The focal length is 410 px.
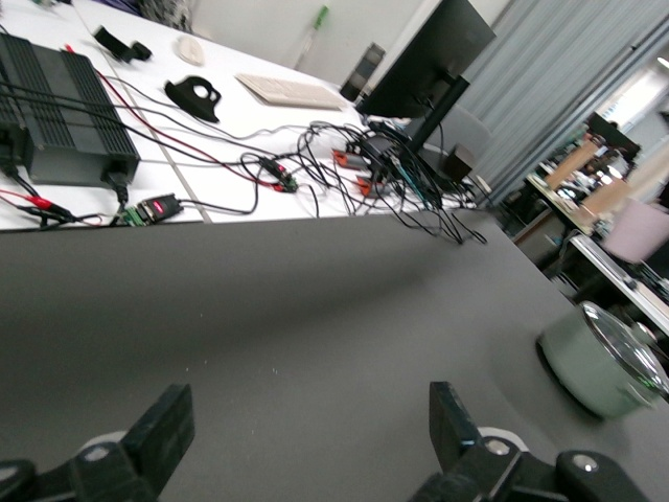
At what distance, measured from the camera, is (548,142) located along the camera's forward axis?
4.429 feet

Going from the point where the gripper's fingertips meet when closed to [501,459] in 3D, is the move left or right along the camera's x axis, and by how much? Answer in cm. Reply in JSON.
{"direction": "right", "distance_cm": 5.1}

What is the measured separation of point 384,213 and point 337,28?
2021 mm

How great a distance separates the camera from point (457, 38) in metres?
0.982

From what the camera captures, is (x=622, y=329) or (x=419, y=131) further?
(x=419, y=131)

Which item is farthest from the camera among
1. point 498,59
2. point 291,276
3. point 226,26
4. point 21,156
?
point 498,59

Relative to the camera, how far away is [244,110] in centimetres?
96.0

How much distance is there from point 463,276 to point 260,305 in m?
0.614

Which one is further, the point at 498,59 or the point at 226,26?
the point at 498,59

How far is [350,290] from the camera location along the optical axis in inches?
27.53

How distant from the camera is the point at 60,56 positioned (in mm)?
593

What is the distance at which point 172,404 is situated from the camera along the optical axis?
13.3 centimetres

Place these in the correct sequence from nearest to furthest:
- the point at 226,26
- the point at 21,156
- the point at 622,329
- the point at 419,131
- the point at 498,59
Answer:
the point at 21,156 < the point at 622,329 < the point at 419,131 < the point at 226,26 < the point at 498,59

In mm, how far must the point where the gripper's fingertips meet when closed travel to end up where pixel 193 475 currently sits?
274

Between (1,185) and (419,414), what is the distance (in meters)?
0.605

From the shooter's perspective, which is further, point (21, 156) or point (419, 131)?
point (419, 131)

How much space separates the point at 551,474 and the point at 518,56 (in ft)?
9.044

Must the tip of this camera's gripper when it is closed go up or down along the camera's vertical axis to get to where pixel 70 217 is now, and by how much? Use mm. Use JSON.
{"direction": "up", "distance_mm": 107}

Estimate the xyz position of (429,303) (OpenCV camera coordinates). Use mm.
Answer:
(185, 98, 821)

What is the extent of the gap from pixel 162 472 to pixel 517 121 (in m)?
2.645

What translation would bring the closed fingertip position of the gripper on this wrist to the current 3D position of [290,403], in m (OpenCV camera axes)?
(-0.046, 0.112, 0.313)

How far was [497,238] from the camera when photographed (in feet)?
4.514

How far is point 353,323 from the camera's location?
64.3cm

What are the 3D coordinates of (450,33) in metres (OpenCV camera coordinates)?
(0.259, -0.512, 0.930)

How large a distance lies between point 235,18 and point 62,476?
2.598 metres

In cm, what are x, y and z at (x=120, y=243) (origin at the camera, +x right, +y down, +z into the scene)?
(-26.7, -1.5, 49.5)

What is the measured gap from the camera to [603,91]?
1251mm
